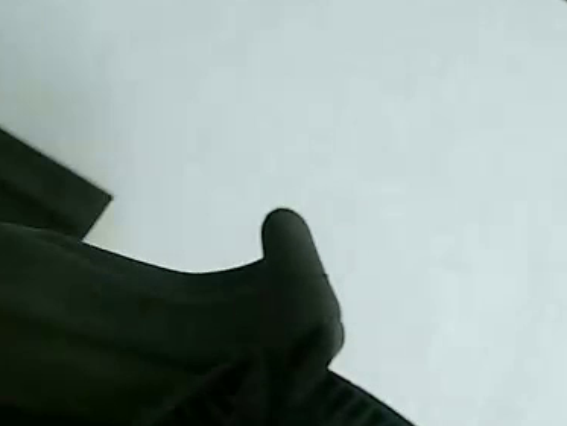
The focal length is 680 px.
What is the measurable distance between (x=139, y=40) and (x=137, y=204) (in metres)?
0.065

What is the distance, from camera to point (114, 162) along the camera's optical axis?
0.856ft

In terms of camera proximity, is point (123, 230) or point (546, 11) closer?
point (123, 230)

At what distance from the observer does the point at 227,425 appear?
0.363 ft

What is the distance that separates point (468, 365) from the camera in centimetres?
27.3

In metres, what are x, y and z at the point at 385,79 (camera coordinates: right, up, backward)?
(0.044, 0.057, -0.298)

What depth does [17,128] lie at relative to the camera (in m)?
0.256

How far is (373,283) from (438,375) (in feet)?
0.149

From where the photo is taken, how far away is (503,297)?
0.285 m

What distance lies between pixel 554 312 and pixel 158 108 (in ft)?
0.607

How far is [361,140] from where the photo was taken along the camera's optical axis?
28.8cm

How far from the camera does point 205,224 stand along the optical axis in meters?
0.263

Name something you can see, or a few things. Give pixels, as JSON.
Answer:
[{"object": "shirt", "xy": [5, 318]}]

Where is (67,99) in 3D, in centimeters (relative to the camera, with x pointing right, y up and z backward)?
(-7.9, 4.1, -26.3)

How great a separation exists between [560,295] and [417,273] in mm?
68

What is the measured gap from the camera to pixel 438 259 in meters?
0.282
